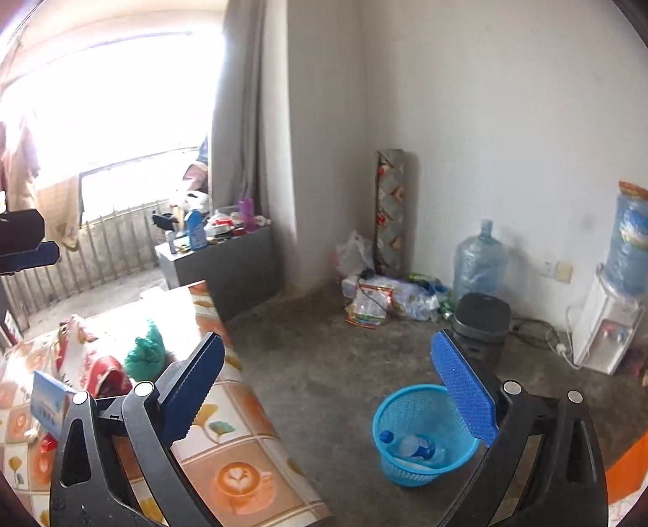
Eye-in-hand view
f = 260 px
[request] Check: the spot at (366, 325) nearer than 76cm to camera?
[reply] no
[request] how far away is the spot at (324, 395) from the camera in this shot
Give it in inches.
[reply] 32.3in
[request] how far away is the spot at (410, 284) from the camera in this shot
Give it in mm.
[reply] 1300mm
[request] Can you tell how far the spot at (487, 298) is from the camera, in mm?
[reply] 924mm
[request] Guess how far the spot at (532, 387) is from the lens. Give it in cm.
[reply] 65.5cm
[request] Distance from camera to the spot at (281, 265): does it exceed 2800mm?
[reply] no
